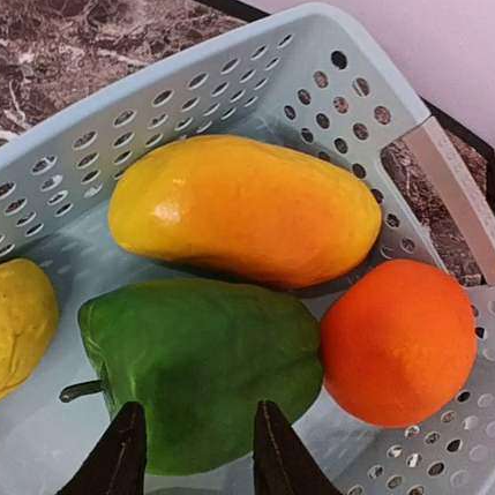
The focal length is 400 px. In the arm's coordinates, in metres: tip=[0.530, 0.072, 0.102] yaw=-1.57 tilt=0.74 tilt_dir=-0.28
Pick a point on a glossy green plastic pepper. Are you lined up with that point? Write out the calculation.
Glossy green plastic pepper: at (199, 350)
Where the gripper would land, going straight down: (185, 405)
Gap right in the picture ≈ 0.005 m
Gap up in the picture ≈ 0.017 m
Picture right, in the arm's axes = (cos(yaw), sin(yaw)) = (cos(-1.57), sin(-1.57)) = (0.001, -1.000)
Picture up, in the arm's axes = (-sin(yaw), cos(yaw)) = (1.000, 0.001)
Move = gap right · picture right + gap up · picture up = 0.005 · (0.001, -1.000) + 0.017 · (1.000, 0.001) = (0.017, -0.005) m
New position = tip + move = (0.530, 0.072) + (0.017, -0.005) = (0.547, 0.067) m
Length of the move = √(0.017² + (-0.005)²) = 0.018 m
Lined up (within 0.02 m)? 0.018 < 0.02, so yes
